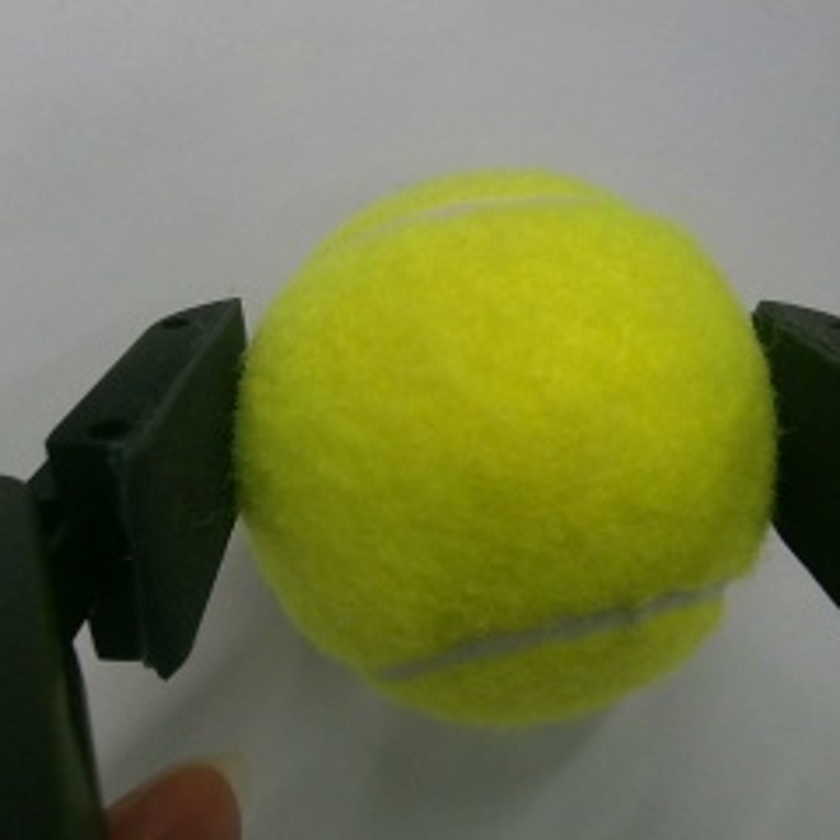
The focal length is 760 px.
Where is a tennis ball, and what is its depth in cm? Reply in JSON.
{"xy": [505, 446], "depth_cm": 7.8}
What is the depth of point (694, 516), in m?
0.08
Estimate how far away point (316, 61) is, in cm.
17.2
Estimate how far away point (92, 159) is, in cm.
15.2
